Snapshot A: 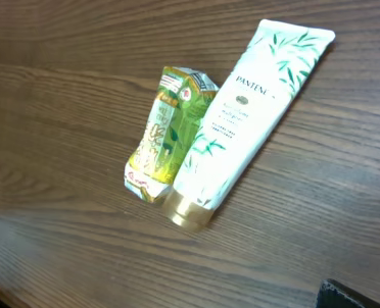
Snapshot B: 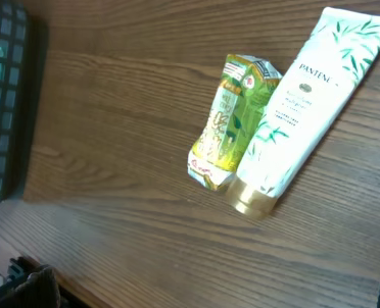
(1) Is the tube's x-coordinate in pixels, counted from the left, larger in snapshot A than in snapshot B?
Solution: No
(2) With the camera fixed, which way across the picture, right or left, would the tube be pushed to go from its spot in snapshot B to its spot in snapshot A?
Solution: Left
